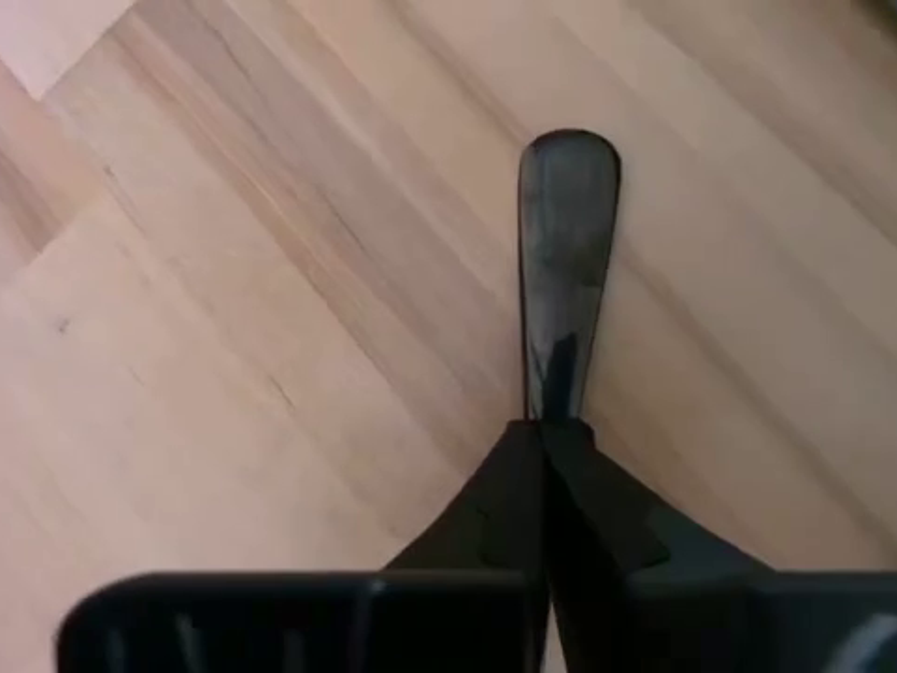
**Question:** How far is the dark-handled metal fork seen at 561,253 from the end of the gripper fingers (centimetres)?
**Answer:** Roughly 3.4 centimetres

